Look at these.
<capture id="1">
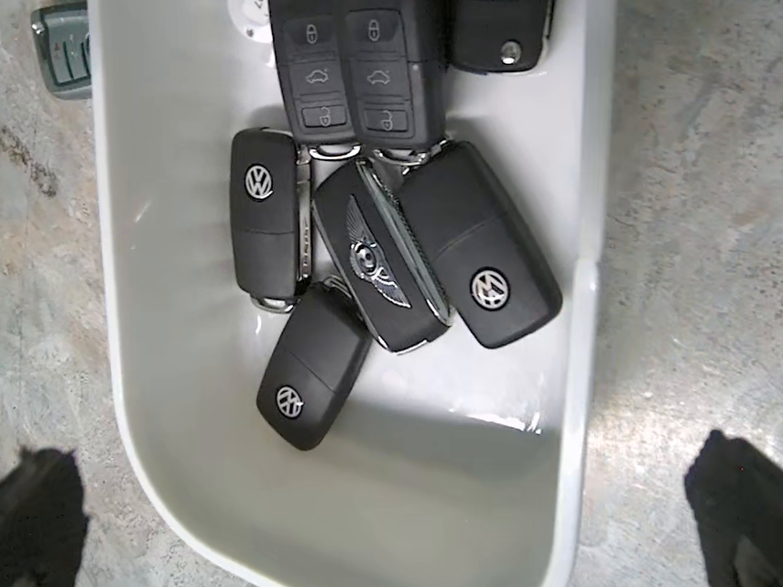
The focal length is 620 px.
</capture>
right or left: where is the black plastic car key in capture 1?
left
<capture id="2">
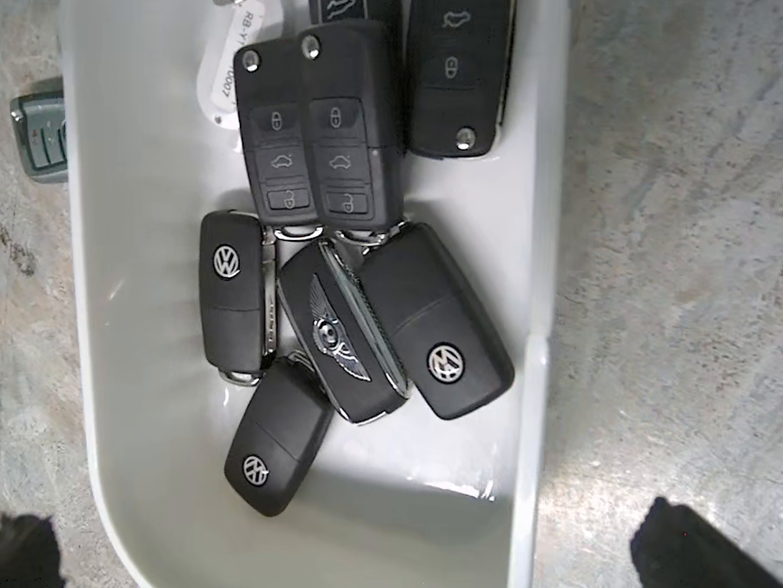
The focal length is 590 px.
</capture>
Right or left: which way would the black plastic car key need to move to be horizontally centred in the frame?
right
